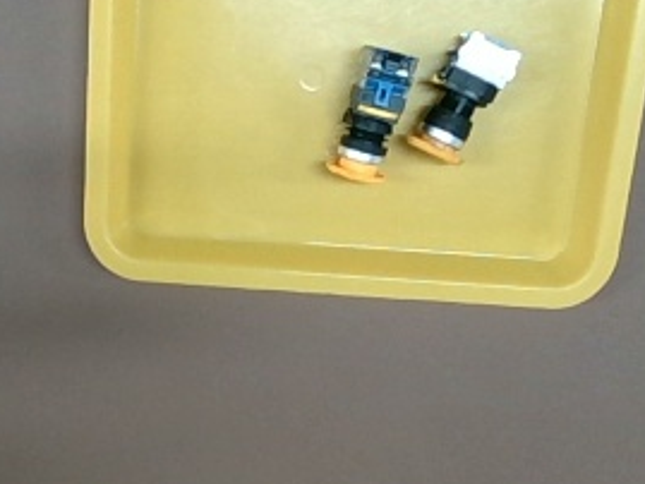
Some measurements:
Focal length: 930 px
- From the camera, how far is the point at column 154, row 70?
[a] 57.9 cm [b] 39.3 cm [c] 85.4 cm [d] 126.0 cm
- a
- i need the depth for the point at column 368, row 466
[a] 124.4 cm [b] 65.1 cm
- b
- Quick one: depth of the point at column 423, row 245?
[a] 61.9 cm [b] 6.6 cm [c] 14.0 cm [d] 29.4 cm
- a
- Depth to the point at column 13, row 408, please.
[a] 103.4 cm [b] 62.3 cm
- b
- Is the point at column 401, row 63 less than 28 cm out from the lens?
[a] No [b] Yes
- a
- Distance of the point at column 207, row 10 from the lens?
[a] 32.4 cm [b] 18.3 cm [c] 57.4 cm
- c
